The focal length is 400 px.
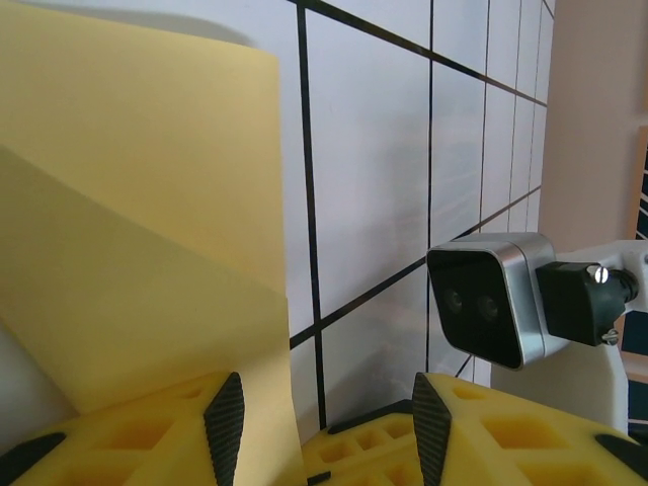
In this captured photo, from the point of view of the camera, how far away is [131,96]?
0.073 metres

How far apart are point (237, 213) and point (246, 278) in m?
0.016

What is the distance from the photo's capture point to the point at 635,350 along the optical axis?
0.560 m

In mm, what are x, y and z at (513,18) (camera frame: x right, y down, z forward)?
(152, -180, 315)

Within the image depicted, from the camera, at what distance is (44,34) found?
62 millimetres

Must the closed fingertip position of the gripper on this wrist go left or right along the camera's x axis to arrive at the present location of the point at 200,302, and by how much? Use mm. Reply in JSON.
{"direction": "left", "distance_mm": 28}

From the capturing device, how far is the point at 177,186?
8.0 cm

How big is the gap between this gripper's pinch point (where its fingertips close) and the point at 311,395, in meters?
0.046

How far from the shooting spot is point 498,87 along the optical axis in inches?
11.76

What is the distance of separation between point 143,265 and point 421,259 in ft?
0.509

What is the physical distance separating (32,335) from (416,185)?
163mm

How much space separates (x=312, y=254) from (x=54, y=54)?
0.084 metres

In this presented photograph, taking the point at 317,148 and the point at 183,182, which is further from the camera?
the point at 317,148

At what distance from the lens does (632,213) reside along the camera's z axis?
523 millimetres

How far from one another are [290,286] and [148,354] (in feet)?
0.166

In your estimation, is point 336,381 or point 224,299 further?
point 336,381

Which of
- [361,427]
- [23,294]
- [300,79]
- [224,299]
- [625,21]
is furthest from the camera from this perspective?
[625,21]

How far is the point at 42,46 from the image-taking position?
0.202 ft

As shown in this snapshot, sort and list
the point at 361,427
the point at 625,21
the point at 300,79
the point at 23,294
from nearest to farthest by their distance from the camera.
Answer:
the point at 23,294 < the point at 300,79 < the point at 361,427 < the point at 625,21

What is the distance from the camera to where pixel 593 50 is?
19.84 inches

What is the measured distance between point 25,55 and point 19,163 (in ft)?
0.054

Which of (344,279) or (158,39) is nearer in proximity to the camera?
(158,39)

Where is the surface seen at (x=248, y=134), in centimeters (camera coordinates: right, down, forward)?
(-1.8, -2.7, 9.7)

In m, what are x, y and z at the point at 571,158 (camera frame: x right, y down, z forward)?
(0.340, -0.119, 0.541)

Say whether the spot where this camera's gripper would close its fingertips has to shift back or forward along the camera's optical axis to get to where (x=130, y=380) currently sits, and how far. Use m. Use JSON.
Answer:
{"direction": "back", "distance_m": 0.018}

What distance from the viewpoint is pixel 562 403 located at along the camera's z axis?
0.147m

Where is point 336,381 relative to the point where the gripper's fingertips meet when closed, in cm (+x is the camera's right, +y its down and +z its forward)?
(0.4, 1.6, 5.5)
